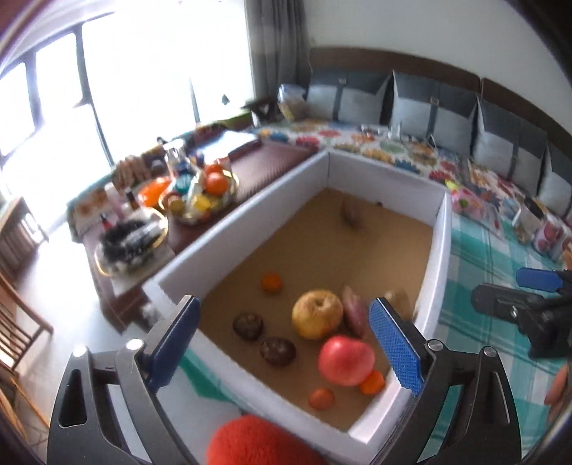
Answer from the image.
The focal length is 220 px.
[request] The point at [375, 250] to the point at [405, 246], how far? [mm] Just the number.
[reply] 67
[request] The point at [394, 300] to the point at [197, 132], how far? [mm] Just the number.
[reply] 1227
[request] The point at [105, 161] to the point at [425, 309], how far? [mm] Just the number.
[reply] 3097
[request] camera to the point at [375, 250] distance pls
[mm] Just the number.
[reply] 382
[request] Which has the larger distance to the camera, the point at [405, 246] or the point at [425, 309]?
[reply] point at [405, 246]
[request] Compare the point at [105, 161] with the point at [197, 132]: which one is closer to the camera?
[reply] point at [197, 132]
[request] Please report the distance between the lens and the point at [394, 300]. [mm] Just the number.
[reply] 262
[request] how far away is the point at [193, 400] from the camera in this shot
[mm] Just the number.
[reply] 666
